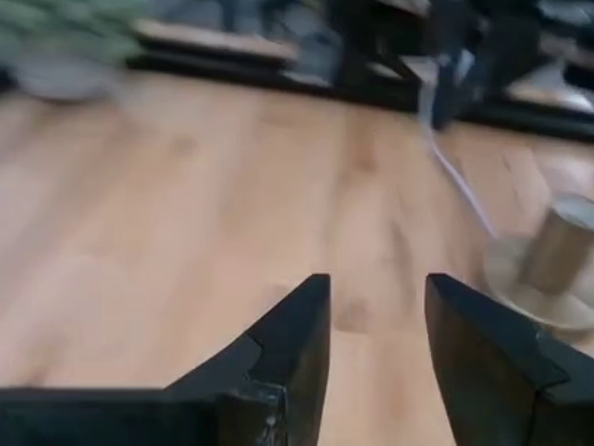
The distance between the lens and point (x=268, y=54) is 636 mm.
As the crow flies, point (x=453, y=86) to point (x=268, y=54) is 405 mm.
The distance between the lens and point (x=104, y=143) is 460 mm.
The distance from the camera to point (x=117, y=158) is 443 mm.
Between point (x=588, y=127) and point (x=271, y=60), the distance is 412 mm.
In this photo, of point (x=519, y=28) and point (x=271, y=60), the more distant one is point (x=271, y=60).
